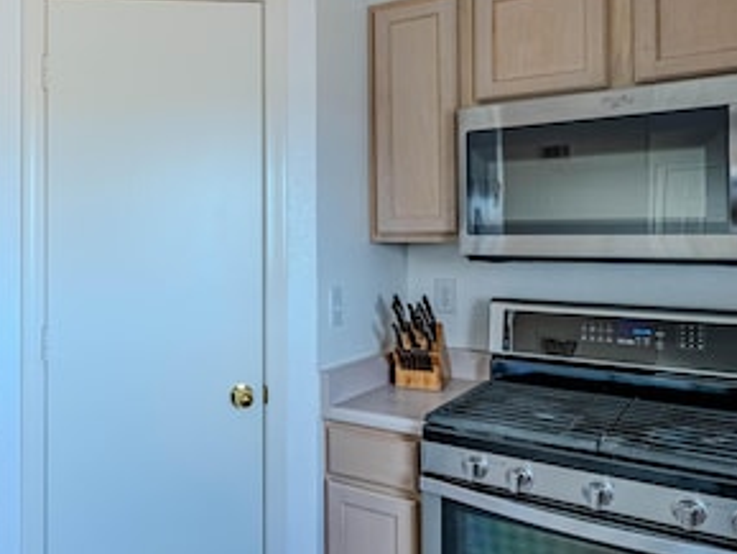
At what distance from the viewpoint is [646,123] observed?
2.02 meters

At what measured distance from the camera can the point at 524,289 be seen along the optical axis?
8.43 ft

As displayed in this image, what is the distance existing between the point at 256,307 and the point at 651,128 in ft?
3.75

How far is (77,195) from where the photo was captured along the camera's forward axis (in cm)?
183

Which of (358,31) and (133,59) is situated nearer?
(133,59)

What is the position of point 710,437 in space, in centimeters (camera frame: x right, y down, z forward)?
(74, 36, 185)

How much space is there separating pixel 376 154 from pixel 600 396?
980 millimetres

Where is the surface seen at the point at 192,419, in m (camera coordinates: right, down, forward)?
(-0.51, 0.41, 1.98)

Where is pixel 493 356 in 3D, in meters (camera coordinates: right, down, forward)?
(0.37, 0.25, 2.45)

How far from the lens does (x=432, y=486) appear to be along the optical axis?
76.2 inches

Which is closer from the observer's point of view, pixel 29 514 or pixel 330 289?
pixel 29 514

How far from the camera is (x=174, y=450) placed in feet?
6.44

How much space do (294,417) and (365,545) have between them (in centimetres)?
40

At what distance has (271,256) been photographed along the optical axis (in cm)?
202

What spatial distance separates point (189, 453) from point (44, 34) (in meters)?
1.26

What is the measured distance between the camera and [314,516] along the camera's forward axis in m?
2.12

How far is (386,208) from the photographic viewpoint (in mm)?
2379

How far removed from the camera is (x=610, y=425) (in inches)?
75.5

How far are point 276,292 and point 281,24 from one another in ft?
2.56

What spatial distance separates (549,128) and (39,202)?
1445 millimetres

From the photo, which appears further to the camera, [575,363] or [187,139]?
[575,363]
